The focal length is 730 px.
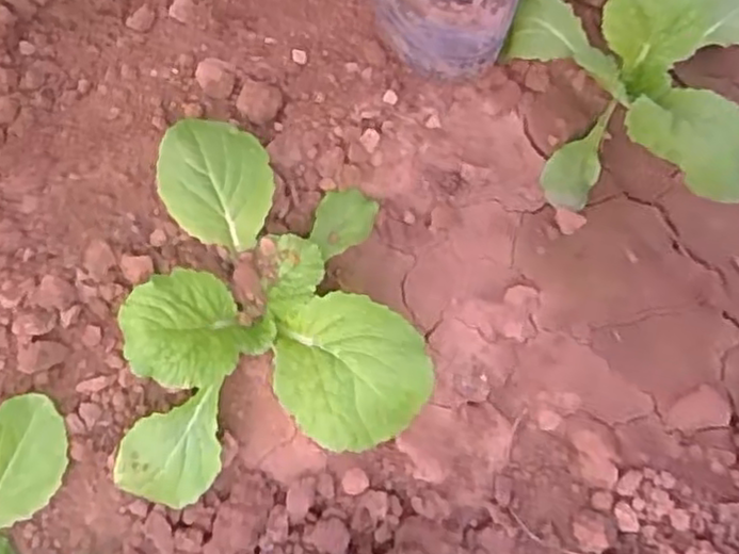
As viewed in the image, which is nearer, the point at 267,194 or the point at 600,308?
the point at 267,194

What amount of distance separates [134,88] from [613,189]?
0.344 metres

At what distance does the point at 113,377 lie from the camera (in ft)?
1.535

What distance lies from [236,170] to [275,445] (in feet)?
0.580

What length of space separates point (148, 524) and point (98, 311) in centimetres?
13.6

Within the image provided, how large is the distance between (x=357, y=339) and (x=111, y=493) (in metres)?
0.185

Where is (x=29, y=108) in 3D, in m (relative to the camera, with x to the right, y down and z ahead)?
(-0.244, -0.120, 0.487)

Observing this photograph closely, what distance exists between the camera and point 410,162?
1.712ft

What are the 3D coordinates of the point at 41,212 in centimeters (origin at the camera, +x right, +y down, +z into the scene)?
(-22.6, -4.4, 47.8)

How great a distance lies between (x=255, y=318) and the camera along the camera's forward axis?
1.547ft

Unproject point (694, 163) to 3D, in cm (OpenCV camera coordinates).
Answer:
(19.0, -7.0, 46.0)

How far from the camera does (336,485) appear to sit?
18.63 inches

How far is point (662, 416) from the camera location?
50.0 cm

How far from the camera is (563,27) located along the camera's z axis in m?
0.516

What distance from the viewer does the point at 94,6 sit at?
512 millimetres

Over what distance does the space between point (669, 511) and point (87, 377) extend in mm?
360

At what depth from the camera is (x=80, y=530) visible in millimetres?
457

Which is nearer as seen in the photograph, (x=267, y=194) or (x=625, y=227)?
(x=267, y=194)

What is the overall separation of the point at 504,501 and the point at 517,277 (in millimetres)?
140

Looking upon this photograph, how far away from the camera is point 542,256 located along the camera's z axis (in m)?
0.525
